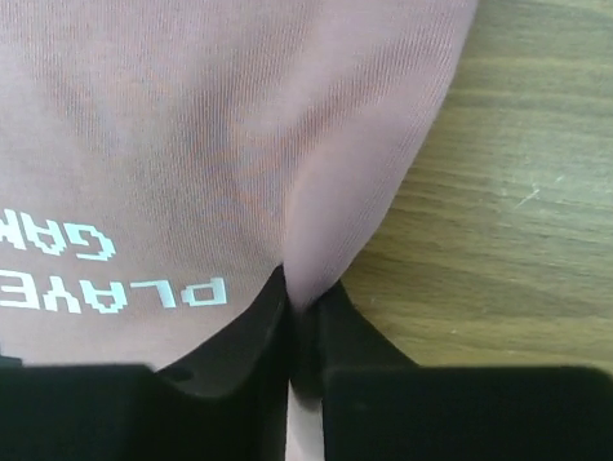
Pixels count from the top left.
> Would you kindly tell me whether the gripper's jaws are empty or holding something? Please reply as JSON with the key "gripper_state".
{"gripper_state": "holding something"}
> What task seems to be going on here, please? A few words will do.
Handling or folding a garment
> Of the pink cloth at <355, 222> and point <421, 289>, is the latter farther from the camera? Yes or no?
yes
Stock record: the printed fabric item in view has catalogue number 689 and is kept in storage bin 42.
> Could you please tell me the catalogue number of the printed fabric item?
The catalogue number of the printed fabric item is 689.
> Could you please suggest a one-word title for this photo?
Grasp
